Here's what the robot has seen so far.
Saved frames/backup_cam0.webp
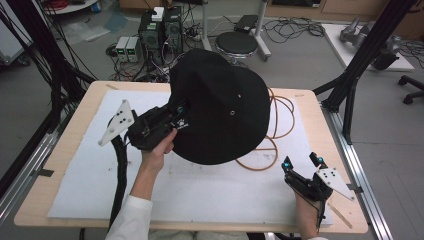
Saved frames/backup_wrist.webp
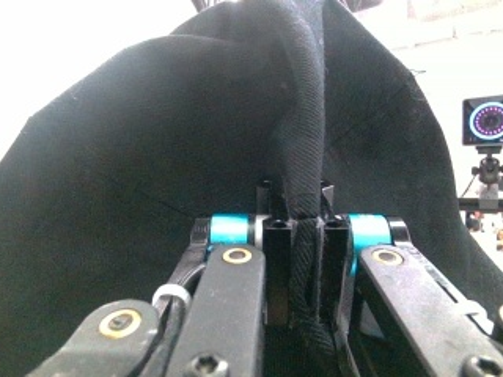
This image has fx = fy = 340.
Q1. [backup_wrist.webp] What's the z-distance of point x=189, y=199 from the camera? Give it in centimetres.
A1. Approximately 15.7 cm.

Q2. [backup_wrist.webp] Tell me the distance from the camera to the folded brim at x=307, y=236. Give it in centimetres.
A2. Approximately 9.0 cm.

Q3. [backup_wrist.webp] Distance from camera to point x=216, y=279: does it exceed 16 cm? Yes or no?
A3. No.

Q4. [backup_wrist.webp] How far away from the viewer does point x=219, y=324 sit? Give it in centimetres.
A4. Approximately 5.7 cm.

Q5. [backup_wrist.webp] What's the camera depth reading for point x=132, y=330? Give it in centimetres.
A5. Approximately 5.8 cm.

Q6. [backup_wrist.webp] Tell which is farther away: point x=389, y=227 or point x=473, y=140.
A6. Point x=473, y=140.

